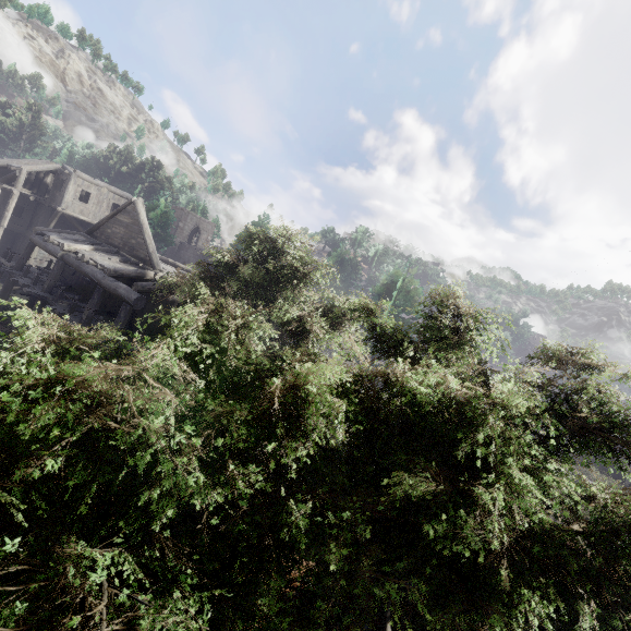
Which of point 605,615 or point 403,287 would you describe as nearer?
point 605,615

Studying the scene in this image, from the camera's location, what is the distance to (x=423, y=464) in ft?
14.6

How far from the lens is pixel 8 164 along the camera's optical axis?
25.1 m

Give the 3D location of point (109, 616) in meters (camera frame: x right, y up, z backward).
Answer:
(-1.68, -2.45, -2.83)

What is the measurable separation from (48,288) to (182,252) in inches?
1303

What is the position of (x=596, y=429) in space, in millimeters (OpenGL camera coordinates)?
(4525, -1839, -5811)

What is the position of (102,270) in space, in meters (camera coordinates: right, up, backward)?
(-9.46, 2.00, -15.17)

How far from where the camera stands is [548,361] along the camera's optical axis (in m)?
7.67

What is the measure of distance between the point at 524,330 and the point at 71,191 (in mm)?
84597

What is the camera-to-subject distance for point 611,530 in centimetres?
470

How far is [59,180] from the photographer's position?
2612 cm

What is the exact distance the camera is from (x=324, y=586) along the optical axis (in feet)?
13.3

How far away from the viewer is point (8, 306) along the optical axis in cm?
2188

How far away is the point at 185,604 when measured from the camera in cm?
317

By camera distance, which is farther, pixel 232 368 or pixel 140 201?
pixel 140 201

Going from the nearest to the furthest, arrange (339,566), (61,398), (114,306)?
(61,398) → (339,566) → (114,306)

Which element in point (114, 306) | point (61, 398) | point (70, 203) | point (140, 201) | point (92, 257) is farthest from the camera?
point (70, 203)

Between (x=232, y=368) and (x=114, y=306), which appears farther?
(x=114, y=306)

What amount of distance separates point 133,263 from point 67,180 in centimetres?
1481

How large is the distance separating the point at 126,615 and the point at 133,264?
54.7ft

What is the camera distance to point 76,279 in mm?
19897

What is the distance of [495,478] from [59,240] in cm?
2175

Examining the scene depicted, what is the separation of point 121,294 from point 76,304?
3.67m
